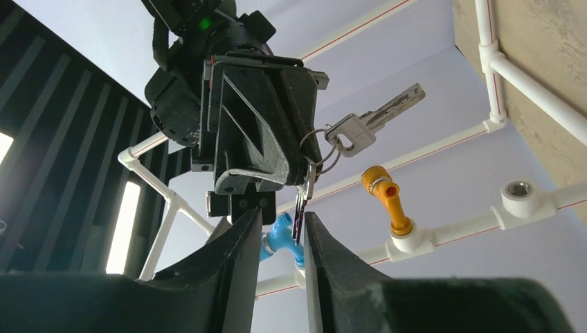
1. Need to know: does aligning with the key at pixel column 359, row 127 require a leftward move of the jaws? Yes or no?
no
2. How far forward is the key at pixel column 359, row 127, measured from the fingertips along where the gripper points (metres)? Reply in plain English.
Projected onto the approach axis, the distance from the fingertips to the key at pixel column 359, row 127 comes to 0.012m.
